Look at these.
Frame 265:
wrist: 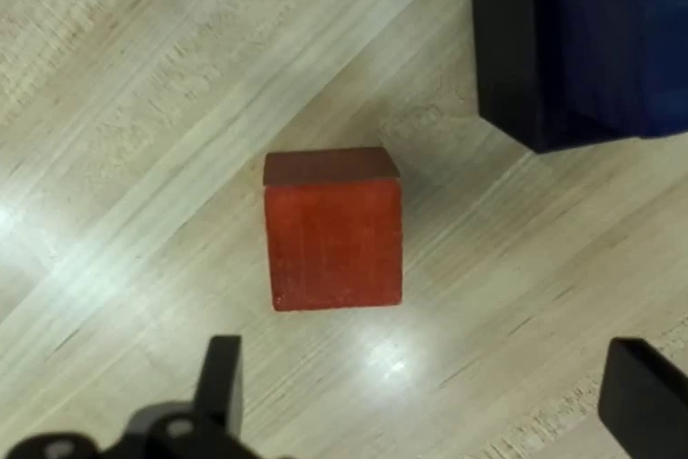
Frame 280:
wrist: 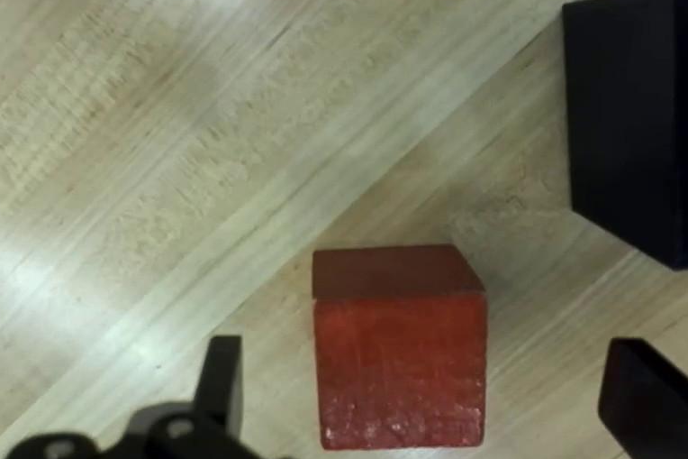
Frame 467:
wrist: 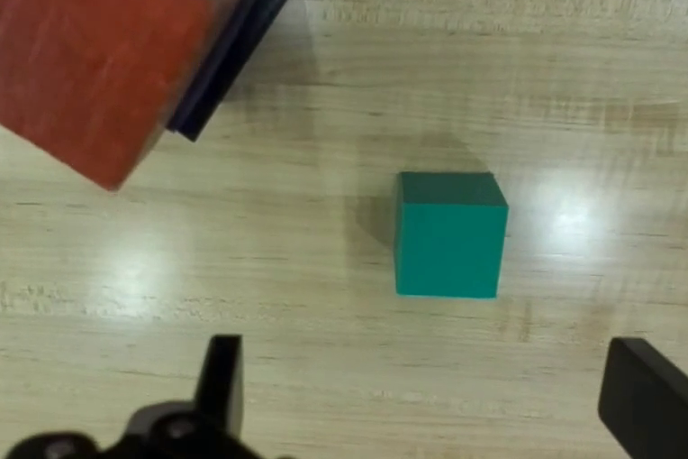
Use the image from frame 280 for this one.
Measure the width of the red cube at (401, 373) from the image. Maybe 4.9 centimetres.
